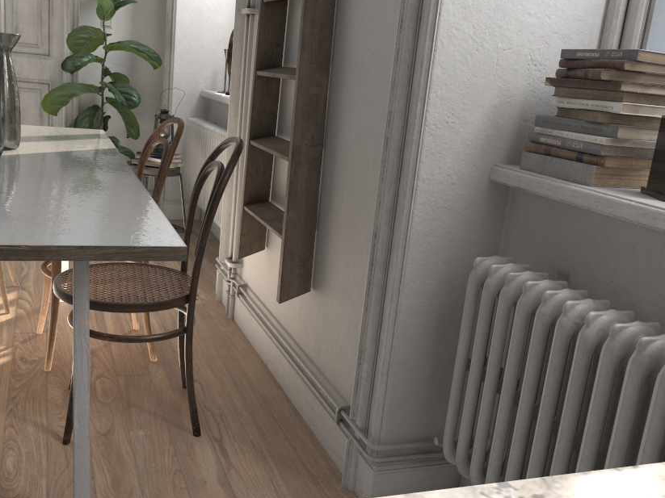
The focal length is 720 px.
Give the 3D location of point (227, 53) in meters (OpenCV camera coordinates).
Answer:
(-0.70, -1.30, 4.78)

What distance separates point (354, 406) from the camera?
6.47 feet

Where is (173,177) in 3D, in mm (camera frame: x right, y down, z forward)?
(-1156, -516, 5167)

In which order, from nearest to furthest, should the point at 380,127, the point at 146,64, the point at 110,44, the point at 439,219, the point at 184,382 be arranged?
the point at 439,219
the point at 380,127
the point at 184,382
the point at 110,44
the point at 146,64

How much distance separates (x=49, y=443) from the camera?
6.82 feet

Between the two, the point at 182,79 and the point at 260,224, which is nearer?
the point at 260,224

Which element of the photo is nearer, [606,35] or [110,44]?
[606,35]

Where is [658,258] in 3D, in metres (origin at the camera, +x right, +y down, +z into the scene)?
(0.63, 0.02, 1.41)

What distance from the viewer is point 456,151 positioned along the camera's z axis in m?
1.76

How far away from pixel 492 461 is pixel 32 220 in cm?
112

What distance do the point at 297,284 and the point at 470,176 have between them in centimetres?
79

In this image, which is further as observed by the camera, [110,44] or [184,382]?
[110,44]

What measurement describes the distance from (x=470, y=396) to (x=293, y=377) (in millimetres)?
949

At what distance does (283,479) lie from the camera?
203 centimetres

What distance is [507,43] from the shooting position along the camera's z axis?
5.70 feet

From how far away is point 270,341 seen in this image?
2.77 m

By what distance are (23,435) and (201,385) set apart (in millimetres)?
655

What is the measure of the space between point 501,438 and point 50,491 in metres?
1.17

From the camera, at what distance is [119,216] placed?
5.20 ft

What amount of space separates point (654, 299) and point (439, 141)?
60 cm

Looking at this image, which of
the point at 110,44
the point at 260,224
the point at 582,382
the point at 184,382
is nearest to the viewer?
the point at 582,382

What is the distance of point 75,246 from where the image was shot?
1311 millimetres

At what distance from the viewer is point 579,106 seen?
1.61 metres
